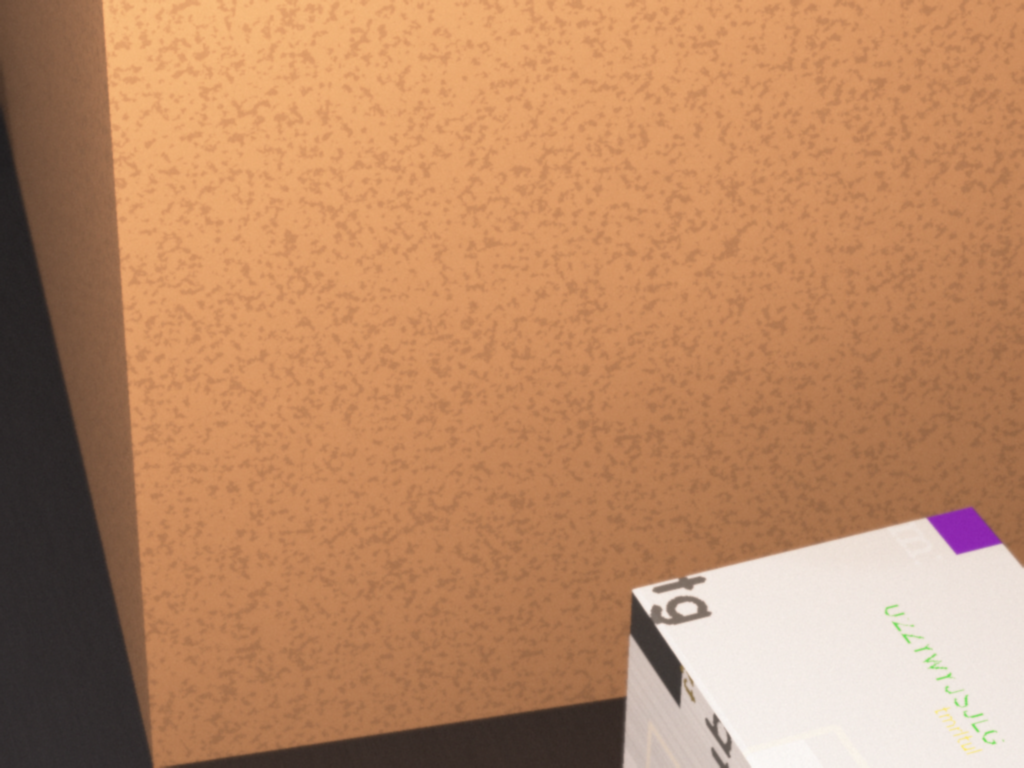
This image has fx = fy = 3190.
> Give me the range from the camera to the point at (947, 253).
around 59 centimetres
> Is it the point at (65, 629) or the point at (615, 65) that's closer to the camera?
the point at (615, 65)
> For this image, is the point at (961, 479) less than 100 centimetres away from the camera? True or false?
true
